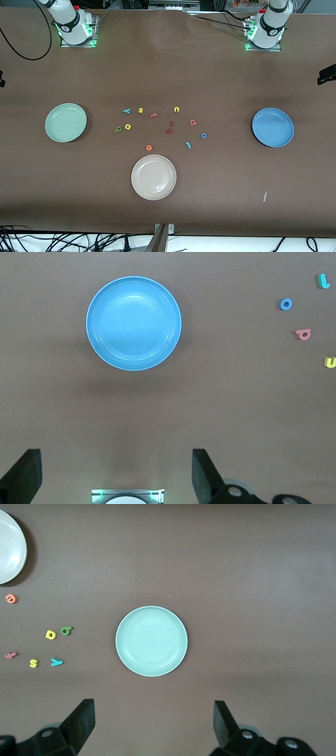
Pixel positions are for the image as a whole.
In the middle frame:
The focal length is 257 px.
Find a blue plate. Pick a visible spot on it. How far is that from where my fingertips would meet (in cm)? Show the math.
Where the fingertips would meet: at (117, 454), depth ~ 16.4 cm
Blue plate: at (134, 323), depth ~ 54.6 cm
Forward = object depth - fingertip depth = 54.6 - 16.4 = 38.2 cm
Right of the fingertips ~ 1.2 cm
Down from the fingertips ~ -13.4 cm
Straight-line distance = sqrt(forward**2 + right**2 + down**2) = sqrt(38.2**2 + 1.2**2 + (-13.4)**2) = 40.5 cm
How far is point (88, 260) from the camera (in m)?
0.516
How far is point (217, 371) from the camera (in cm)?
58.8
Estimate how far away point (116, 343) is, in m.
0.556
